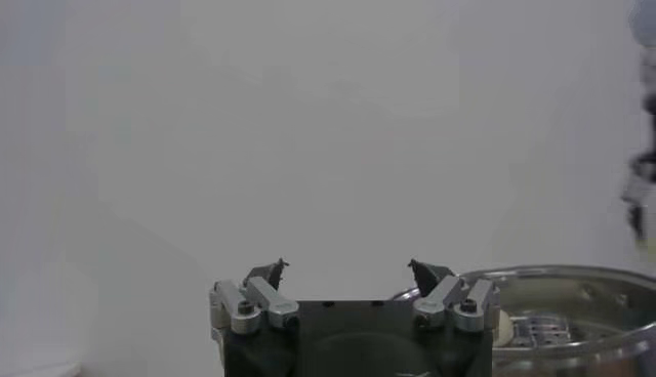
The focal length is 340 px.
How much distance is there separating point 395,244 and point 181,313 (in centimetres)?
46.4

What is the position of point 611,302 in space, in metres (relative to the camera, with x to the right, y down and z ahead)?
(0.343, 0.131, 0.406)

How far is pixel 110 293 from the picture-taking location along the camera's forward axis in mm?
686

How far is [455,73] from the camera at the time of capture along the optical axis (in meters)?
0.731

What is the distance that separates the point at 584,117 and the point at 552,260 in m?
0.325

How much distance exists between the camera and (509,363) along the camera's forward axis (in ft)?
0.850

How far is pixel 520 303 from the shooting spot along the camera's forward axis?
1.599ft

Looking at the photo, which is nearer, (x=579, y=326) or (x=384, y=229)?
(x=579, y=326)

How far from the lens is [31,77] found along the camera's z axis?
0.674 m

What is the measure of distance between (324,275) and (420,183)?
0.923ft

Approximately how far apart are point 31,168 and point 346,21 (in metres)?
0.716

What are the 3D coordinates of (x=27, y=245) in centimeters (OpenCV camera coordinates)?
(-61.1, 10.4, 68.0)

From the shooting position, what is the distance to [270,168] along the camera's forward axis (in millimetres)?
706

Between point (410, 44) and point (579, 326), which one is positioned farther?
point (410, 44)

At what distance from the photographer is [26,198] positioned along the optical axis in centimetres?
67.9

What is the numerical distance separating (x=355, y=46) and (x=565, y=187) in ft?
1.821

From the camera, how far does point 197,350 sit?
0.689 meters

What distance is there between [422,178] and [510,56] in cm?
33.4

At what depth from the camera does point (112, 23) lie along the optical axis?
0.685 m

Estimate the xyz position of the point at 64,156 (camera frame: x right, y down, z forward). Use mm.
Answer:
(-537, -77, 681)
